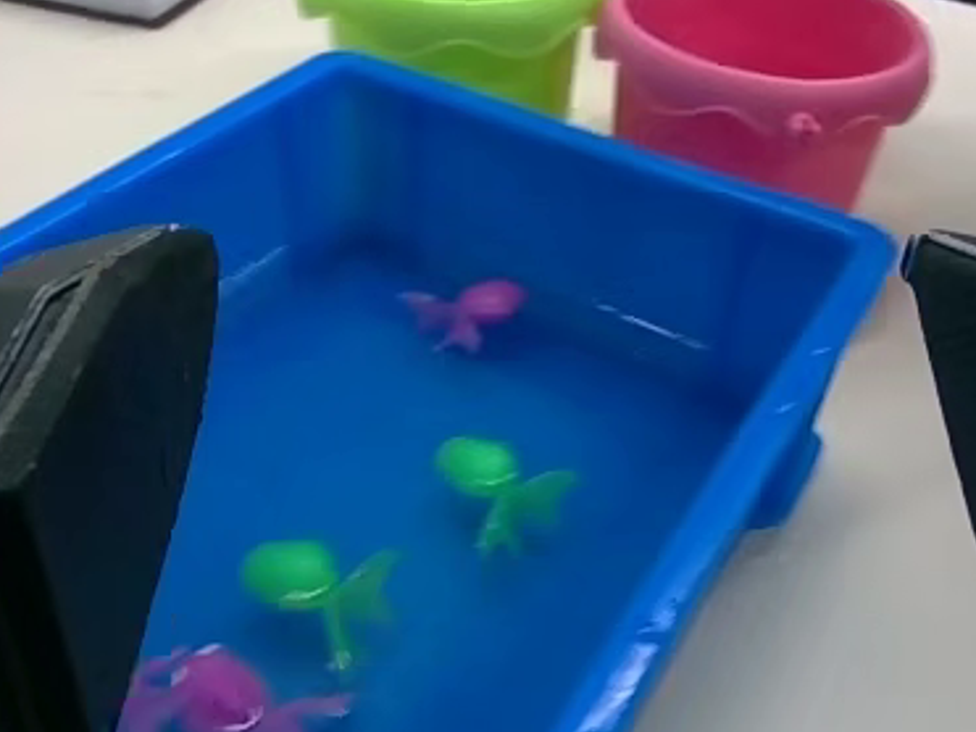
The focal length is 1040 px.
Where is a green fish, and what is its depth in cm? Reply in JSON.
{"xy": [482, 470], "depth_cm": 27.6}
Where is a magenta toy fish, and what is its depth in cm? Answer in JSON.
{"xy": [488, 304], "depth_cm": 34.0}
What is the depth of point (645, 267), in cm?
31.2
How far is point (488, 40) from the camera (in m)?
0.362
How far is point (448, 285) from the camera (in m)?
0.354
